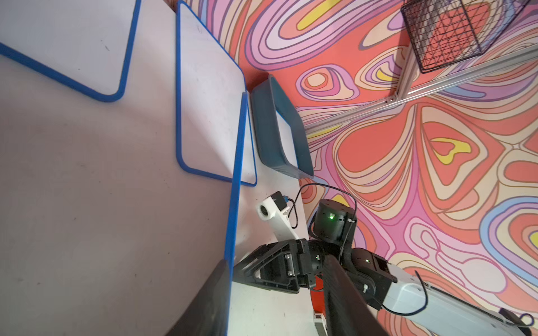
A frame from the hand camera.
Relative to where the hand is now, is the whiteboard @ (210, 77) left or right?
left

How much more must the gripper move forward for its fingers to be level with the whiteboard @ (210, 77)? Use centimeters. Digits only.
33.1

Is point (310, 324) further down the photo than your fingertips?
yes

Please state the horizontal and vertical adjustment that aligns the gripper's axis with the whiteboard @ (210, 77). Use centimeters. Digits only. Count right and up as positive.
[-11.5, 6.6]

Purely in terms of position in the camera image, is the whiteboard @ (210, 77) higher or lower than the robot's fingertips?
higher

